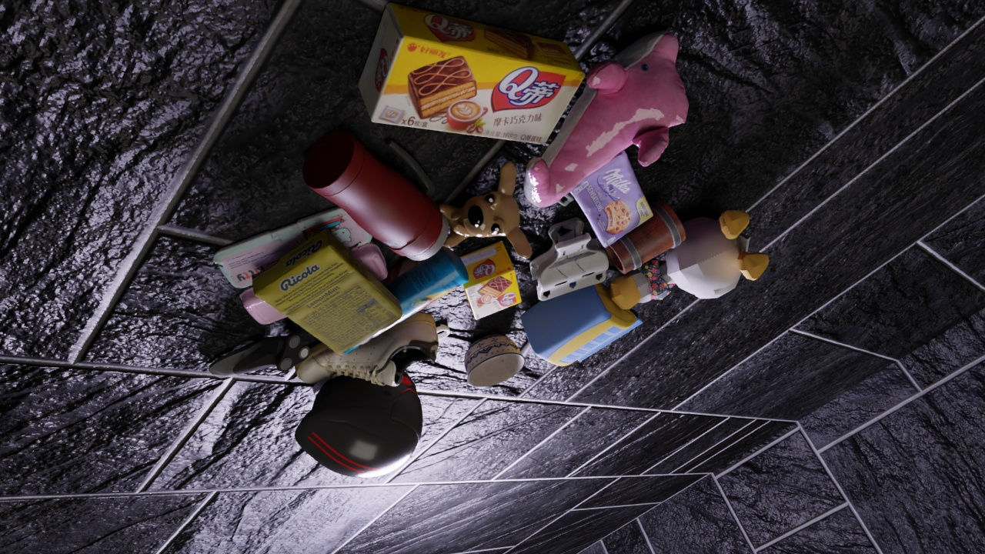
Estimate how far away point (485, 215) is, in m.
0.916
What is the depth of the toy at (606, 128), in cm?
85.3
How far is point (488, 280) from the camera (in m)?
1.091
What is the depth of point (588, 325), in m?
1.267
